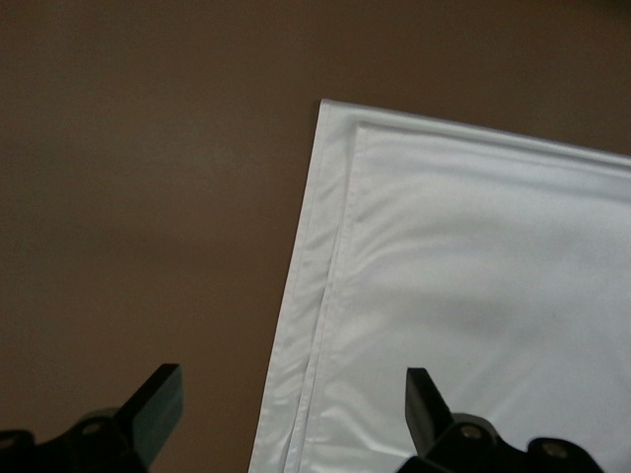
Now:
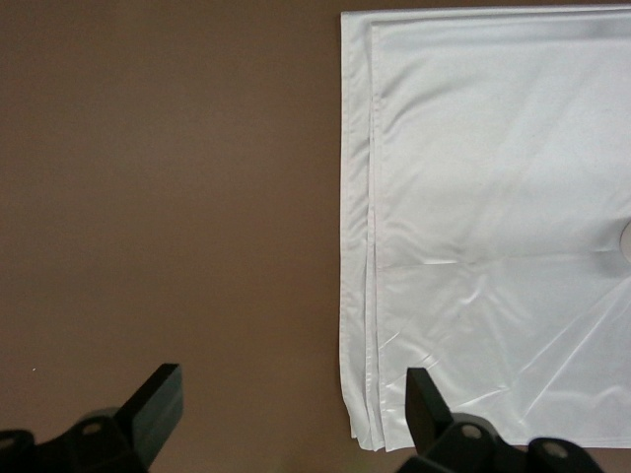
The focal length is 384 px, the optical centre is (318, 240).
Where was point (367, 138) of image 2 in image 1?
[325, 271]
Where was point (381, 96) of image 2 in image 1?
[354, 219]
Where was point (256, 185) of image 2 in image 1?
[165, 298]
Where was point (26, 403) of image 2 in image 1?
out of view
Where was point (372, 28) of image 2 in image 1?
[358, 129]
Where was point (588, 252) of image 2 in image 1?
out of view
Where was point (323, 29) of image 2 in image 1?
[294, 116]
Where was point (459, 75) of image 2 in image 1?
[466, 216]
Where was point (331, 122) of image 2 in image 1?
[280, 239]
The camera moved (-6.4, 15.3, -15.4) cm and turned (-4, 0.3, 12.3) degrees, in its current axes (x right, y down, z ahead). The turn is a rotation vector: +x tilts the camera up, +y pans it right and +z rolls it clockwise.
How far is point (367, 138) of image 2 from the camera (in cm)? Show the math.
Match in image 1: (325, 271)
Lens distortion: small
Without the rotation = (325, 271) rotated by (4, -0.3, -12.3) degrees = (327, 242)
Shift in y = 242 - 138 = 104 px
Pixels from centre = 242 - 240 = 2 px
Depth = (focal length * move down - pixels from centre * move ahead) / shift = (384 * 15.3 - 2 * (-15.4)) / 104 = (5875.2 - (-30.8)) / 104 = 5906 / 104 = 56.8 cm
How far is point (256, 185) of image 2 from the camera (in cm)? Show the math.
Match in image 1: (165, 298)
Lens distortion: small
Without the rotation = (165, 298) rotated by (4, -0.3, -12.3) degrees = (177, 302)
Shift in y = 302 - 185 = 117 px
Pixels from centre = 302 - 240 = 62 px
Depth = (focal length * move down - pixels from centre * move ahead) / shift = (384 * 15.3 - 62 * (-15.4)) / 117 = (5875.2 - (-954.8)) / 117 = 6830 / 117 = 58.4 cm
